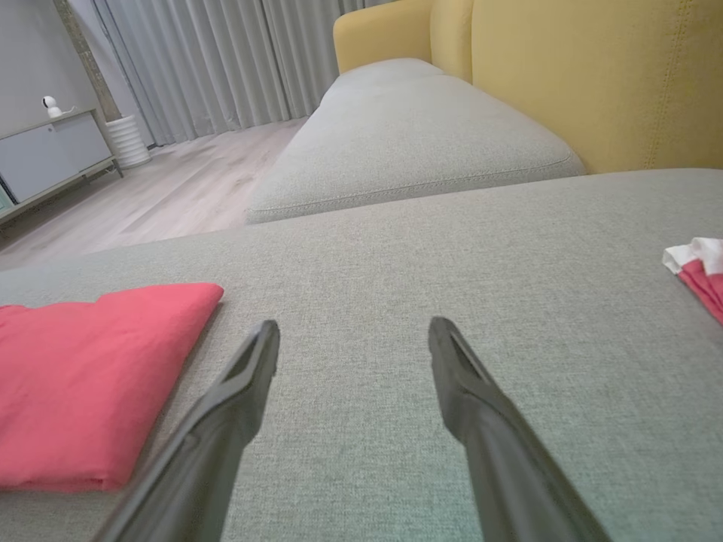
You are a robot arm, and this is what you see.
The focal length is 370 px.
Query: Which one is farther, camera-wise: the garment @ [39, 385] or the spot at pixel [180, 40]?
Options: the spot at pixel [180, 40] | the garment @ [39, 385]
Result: the spot at pixel [180, 40]
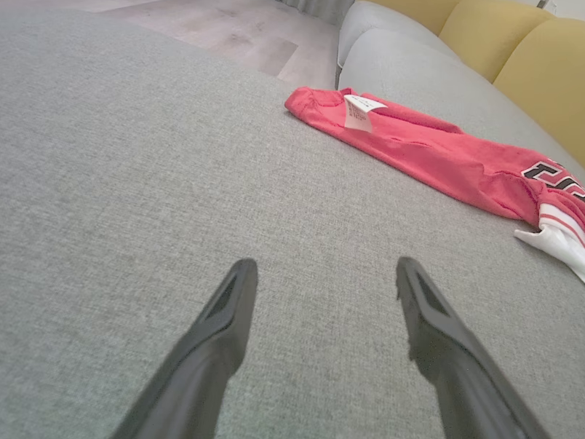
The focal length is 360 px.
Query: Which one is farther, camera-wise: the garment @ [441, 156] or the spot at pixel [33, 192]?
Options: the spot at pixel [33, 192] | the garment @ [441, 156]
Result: the garment @ [441, 156]
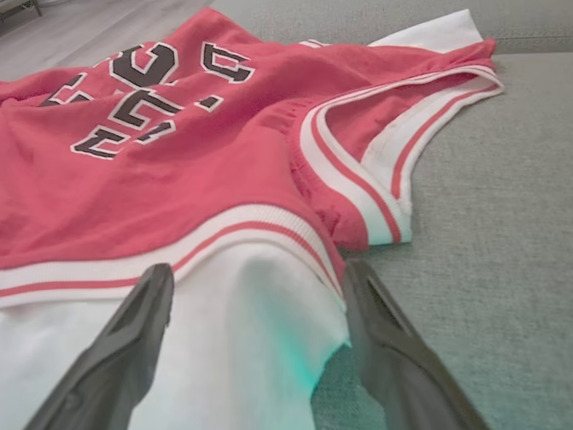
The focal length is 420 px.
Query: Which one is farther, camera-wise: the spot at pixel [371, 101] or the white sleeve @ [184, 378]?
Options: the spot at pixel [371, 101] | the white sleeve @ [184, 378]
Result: the spot at pixel [371, 101]
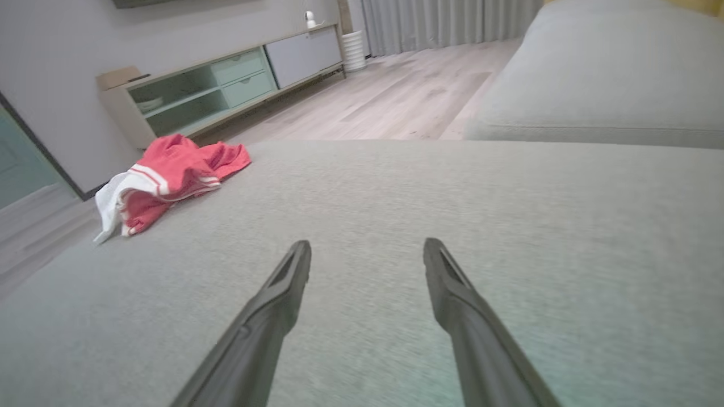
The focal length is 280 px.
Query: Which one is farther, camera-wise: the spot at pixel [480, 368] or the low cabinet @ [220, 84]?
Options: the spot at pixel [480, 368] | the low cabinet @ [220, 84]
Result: the low cabinet @ [220, 84]
